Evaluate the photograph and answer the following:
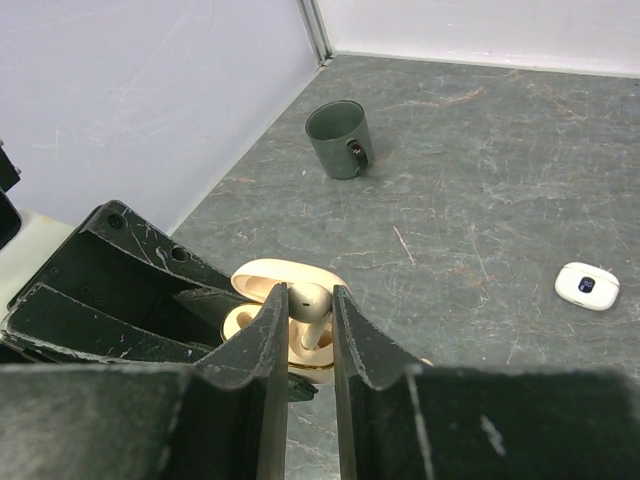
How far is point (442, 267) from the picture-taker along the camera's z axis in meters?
0.48

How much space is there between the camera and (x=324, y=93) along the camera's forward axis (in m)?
0.78

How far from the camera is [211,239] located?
2.086 feet

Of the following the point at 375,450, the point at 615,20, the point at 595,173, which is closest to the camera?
the point at 375,450

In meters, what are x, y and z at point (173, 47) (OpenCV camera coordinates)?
(-0.241, -0.322, 0.645)

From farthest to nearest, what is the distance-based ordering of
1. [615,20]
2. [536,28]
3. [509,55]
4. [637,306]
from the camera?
[509,55]
[536,28]
[615,20]
[637,306]

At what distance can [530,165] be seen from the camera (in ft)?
1.73

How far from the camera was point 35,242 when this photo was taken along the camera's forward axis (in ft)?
0.59

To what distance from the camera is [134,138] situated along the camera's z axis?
64.6 centimetres

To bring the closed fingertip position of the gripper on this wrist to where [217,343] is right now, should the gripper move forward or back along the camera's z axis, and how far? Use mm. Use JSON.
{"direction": "forward", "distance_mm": 70}

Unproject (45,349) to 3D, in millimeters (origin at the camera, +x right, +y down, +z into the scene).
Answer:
(-106, 42, 151)

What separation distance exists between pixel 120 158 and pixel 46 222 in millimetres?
507

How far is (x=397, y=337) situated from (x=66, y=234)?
0.35 metres

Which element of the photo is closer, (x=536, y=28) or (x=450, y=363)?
(x=450, y=363)

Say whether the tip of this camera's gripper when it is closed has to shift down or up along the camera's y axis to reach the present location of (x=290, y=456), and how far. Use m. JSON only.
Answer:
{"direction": "down", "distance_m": 0.206}

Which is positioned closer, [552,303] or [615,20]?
[552,303]

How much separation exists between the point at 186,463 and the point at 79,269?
0.17 metres

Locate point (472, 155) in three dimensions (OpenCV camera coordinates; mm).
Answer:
(225, -125, 568)

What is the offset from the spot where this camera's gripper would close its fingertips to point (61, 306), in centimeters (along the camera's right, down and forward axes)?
(-10.2, 0.6, 0.8)

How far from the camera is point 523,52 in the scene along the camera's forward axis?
65.1 centimetres

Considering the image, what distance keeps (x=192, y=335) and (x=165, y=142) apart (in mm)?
568

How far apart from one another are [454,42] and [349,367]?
78.2 centimetres

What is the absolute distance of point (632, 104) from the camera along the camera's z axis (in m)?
0.53

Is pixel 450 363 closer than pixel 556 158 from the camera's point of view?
Yes

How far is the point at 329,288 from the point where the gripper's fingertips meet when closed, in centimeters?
0.9

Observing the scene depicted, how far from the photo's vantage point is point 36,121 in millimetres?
533

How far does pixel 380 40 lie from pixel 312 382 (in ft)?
2.63
